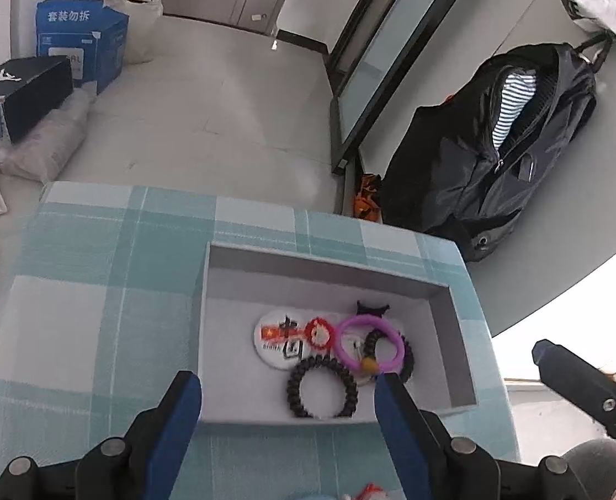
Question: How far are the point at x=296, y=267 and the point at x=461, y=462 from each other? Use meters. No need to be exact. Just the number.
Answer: 0.16

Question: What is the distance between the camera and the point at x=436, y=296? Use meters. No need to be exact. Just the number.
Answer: 0.26

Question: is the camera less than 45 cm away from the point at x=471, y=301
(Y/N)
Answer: Y

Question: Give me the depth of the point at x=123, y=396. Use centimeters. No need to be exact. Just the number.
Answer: 17

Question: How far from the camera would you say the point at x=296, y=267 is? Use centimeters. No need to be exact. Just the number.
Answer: 21

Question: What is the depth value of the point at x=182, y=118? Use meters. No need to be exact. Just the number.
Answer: 1.05

